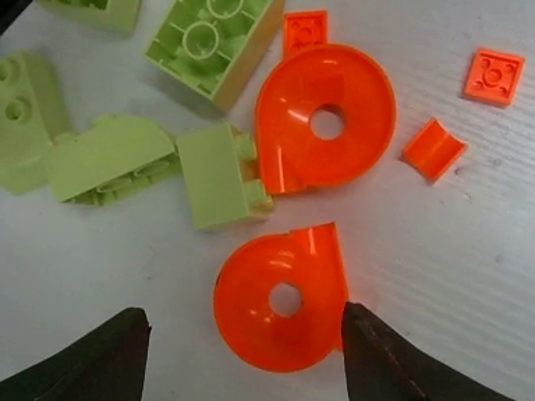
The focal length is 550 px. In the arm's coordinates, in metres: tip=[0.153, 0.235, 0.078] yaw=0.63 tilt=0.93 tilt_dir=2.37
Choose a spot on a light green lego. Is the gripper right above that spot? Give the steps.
Light green lego: at (219, 29)
Where the gripper would land: (283, 303)
Gap right in the image ~ -0.018 m
Gap up in the image ~ 0.097 m
Image right, in the arm's axes = (cos(yaw), sin(yaw)) = (cos(0.63), sin(0.63)) = (0.808, 0.589)
Image up, in the arm's axes = (-sin(yaw), cos(yaw)) = (-0.589, 0.808)
Move = gap right * image right + gap up * image up = -0.018 * (0.808, 0.589) + 0.097 * (-0.589, 0.808) = (-0.072, 0.068) m
New position = tip + move = (0.153, 0.235) + (-0.072, 0.068) = (0.081, 0.303) m
Length of the move = sqrt((-0.072)**2 + 0.068**2) = 0.099 m
Lined up (within 0.02 m)? 0.099 >= 0.02, so no
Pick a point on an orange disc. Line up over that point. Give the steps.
Orange disc: at (336, 78)
Where the gripper would land: (283, 303)
Gap right in the image ~ 0.022 m
Gap up in the image ~ 0.078 m
Image right, in the arm's axes = (cos(yaw), sin(yaw)) = (cos(0.63), sin(0.63)) = (0.808, 0.589)
Image up, in the arm's axes = (-sin(yaw), cos(yaw)) = (-0.589, 0.808)
Move = gap right * image right + gap up * image up = 0.022 * (0.808, 0.589) + 0.078 * (-0.589, 0.808) = (-0.028, 0.076) m
New position = tip + move = (0.153, 0.235) + (-0.028, 0.076) = (0.125, 0.311) m
Length of the move = sqrt((-0.028)**2 + 0.076**2) = 0.081 m
Already lined up (within 0.02 m)? 0.081 >= 0.02, so no
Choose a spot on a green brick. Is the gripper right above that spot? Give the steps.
Green brick: at (219, 155)
Where the gripper would land: (283, 303)
Gap right in the image ~ -0.014 m
Gap up in the image ~ 0.050 m
Image right, in the arm's axes = (cos(yaw), sin(yaw)) = (cos(0.63), sin(0.63)) = (0.808, 0.589)
Image up, in the arm's axes = (-sin(yaw), cos(yaw)) = (-0.589, 0.808)
Move = gap right * image right + gap up * image up = -0.014 * (0.808, 0.589) + 0.050 * (-0.589, 0.808) = (-0.041, 0.032) m
New position = tip + move = (0.153, 0.235) + (-0.041, 0.032) = (0.112, 0.267) m
Length of the move = sqrt((-0.041)**2 + 0.032**2) = 0.052 m
Lined up (within 0.02 m)? 0.052 >= 0.02, so no
